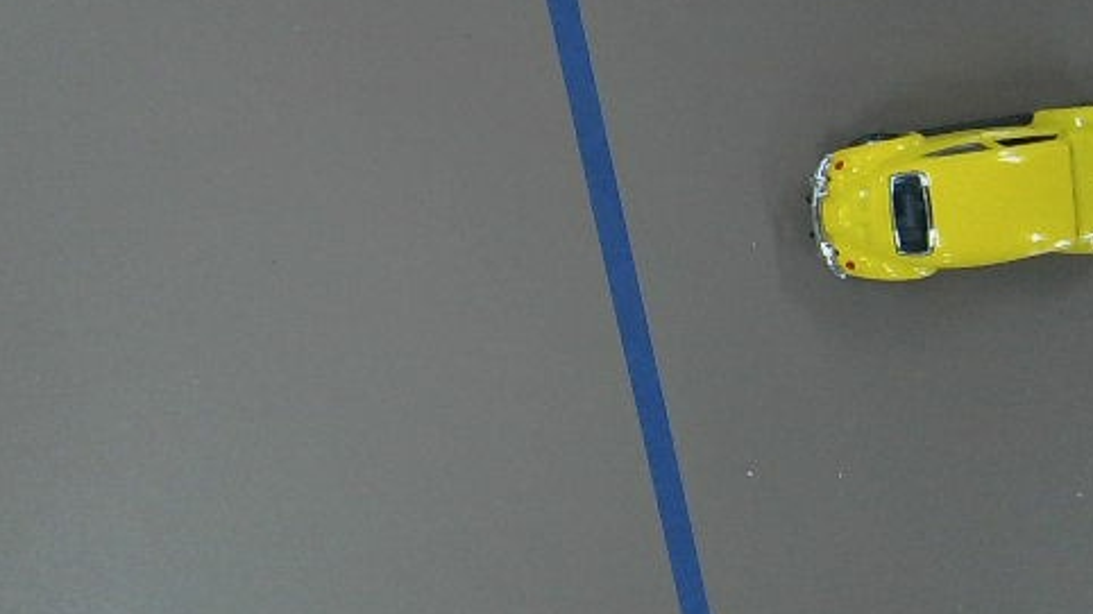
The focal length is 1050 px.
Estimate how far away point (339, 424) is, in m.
0.371
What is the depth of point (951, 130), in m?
0.343
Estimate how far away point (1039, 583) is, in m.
0.375
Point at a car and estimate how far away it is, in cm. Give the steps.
Position in the image: (1010, 189)
Endpoints: (969, 122), (990, 263)
Apparent size = √((990 - 969)² + (263 - 122)²) = 143 px
Physical size ≈ 4.7 cm
Depth = focal length × physical size / apparent size = 1050 × 4.7 / 143 = 34.5 cm
